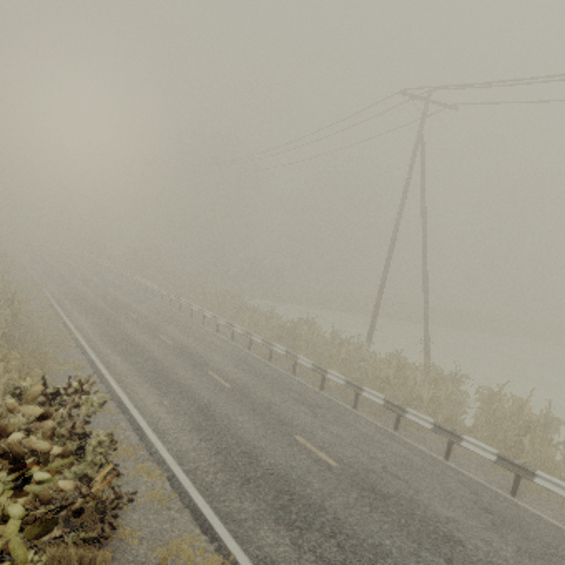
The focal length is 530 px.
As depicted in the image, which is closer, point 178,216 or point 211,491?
point 211,491

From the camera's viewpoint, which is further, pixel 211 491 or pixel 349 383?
pixel 349 383

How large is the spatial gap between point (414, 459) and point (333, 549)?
18.4 feet

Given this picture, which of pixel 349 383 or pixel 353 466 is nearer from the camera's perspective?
pixel 353 466

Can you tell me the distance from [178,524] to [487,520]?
6.11m

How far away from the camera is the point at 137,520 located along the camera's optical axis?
8.18 meters

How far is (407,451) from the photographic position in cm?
1374

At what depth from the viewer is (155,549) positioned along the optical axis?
7486 millimetres

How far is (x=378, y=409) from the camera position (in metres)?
18.1

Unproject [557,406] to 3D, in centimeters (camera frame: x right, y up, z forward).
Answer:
(1339, -627, 2723)

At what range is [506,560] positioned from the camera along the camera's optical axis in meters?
8.77

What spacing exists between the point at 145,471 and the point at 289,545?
11.6ft

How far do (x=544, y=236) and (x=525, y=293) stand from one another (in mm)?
7581

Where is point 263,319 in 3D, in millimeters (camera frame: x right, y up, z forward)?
(-999, -1916, 26051)

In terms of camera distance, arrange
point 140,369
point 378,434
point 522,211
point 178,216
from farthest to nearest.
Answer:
point 522,211
point 178,216
point 140,369
point 378,434

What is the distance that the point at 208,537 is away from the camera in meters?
8.01

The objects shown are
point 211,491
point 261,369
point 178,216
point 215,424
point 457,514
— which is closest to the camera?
point 211,491
